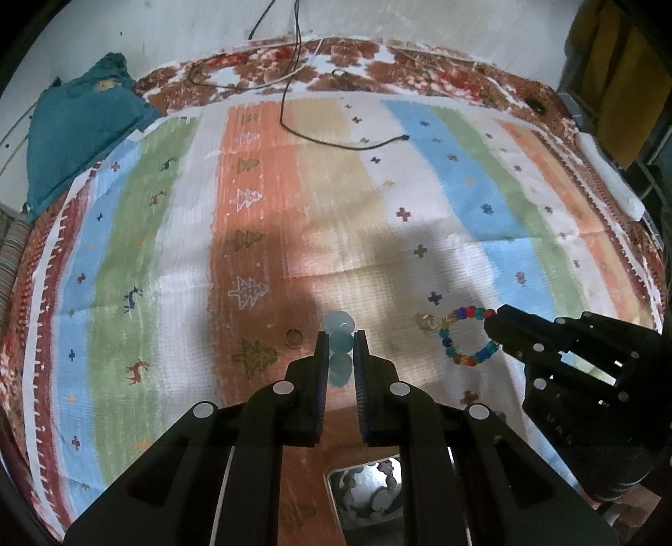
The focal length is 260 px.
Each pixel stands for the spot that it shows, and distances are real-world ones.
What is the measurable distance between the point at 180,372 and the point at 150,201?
0.817 feet

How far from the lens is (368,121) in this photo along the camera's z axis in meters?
0.405

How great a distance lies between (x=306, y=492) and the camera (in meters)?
0.160

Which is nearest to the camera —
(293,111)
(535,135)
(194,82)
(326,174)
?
(326,174)

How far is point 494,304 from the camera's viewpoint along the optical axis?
261 millimetres

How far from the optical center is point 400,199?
1.045 feet

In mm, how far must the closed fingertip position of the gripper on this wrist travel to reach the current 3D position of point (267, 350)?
115

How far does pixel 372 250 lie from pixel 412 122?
32.8 cm

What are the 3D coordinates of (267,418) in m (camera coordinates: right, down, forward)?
(-0.021, 0.041, 0.064)

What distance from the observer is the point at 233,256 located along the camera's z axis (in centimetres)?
25.9

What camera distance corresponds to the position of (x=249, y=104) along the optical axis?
16.11 inches

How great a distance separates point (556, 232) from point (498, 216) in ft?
0.509

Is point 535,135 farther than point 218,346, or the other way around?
point 535,135

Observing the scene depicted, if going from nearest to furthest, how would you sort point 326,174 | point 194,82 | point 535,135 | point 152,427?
point 152,427, point 326,174, point 194,82, point 535,135

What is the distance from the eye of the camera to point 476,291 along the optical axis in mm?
266

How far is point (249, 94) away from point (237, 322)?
1.626 ft

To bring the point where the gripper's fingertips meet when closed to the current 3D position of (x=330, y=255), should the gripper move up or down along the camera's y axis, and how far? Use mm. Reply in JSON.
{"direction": "up", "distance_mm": 58}

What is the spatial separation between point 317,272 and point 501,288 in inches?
8.65

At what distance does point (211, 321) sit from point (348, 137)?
33.5 centimetres

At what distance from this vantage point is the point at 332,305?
25.0 cm

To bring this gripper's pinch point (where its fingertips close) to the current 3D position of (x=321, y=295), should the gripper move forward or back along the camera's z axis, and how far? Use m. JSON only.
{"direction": "forward", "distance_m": 0.123}

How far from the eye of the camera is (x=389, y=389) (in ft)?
0.257

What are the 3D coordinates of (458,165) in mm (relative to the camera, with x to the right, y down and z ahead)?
(199, -188, 373)

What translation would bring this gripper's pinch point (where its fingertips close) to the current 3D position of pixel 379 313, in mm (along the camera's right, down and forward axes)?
(39, 1, 121)

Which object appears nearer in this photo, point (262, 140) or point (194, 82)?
point (262, 140)

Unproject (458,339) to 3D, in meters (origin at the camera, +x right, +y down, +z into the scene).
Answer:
(0.122, 0.065, 0.242)
